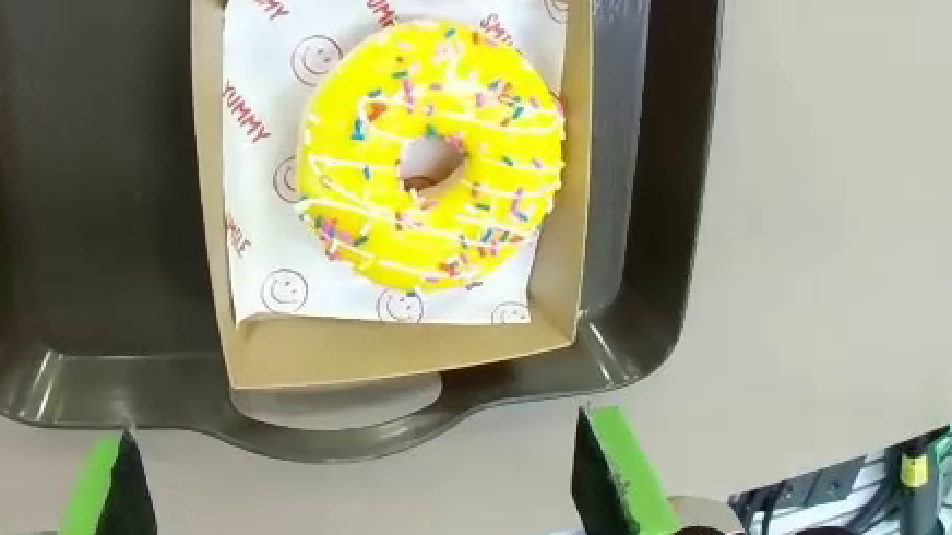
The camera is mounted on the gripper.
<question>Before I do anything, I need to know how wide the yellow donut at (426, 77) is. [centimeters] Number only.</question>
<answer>9.0</answer>
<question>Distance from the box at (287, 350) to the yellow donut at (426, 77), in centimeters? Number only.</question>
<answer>11.2</answer>
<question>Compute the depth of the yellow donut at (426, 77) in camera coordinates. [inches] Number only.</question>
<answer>10.0</answer>
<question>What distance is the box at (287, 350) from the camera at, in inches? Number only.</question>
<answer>11.3</answer>
